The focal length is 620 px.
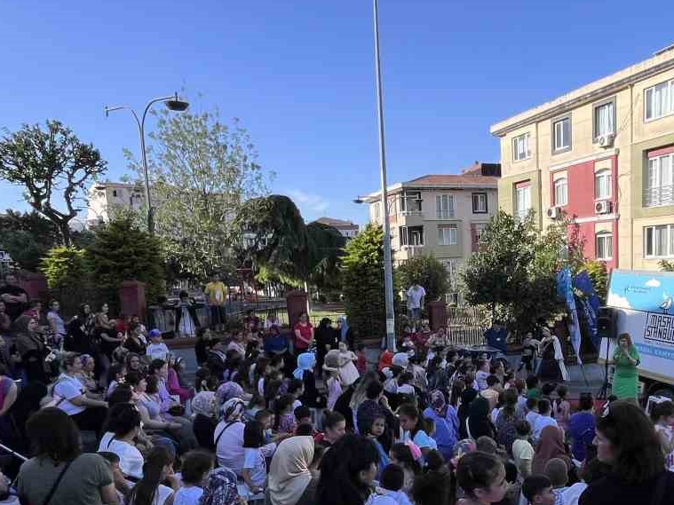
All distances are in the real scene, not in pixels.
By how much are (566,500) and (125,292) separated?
17.7 meters

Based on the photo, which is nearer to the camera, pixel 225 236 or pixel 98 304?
pixel 98 304

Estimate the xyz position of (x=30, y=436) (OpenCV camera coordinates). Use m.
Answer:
(-1.87, 1.17, 4.10)

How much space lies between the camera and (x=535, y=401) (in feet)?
24.1

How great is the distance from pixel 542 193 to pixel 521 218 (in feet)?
5.68

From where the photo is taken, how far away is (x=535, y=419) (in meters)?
6.85

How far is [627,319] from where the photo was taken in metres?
13.5

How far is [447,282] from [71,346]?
730 inches

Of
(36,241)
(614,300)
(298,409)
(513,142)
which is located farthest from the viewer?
(36,241)

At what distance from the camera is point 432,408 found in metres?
8.31

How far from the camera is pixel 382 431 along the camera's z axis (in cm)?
646

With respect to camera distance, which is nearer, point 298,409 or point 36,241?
point 298,409

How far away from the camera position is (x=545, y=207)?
30780 millimetres

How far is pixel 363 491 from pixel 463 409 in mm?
5619

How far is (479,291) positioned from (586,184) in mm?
11370

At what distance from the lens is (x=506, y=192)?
33.9 meters

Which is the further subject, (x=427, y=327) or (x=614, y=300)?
(x=427, y=327)

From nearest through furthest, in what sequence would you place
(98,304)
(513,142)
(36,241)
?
1. (98,304)
2. (513,142)
3. (36,241)

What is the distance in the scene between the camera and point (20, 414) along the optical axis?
801 cm

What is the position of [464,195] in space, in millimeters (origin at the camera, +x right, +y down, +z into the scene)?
(9011, -3768, 42695)

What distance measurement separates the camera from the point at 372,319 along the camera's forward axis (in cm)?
2520

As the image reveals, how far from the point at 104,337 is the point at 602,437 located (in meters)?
11.8

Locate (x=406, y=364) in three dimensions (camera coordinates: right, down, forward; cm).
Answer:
(130, 205, 1104)
